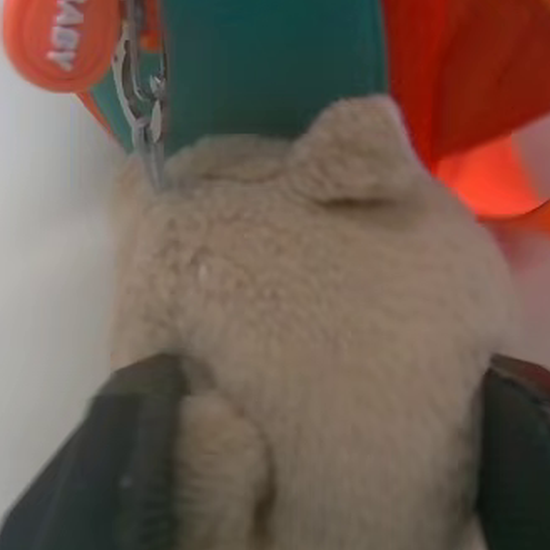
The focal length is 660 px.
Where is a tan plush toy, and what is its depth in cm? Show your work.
Position in the image: (331, 296)
Edges: (182, 416), (512, 323)
Size in the image = sqrt((512 - 182)^2 + (416 - 323)^2) = 343 px
Actual size ≈ 4.5 cm
Depth = focal length * actual size / size in the image = 660 * 4.5 / 343 = 8.7 cm
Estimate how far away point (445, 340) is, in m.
0.084
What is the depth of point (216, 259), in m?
0.090
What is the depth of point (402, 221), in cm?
9.0
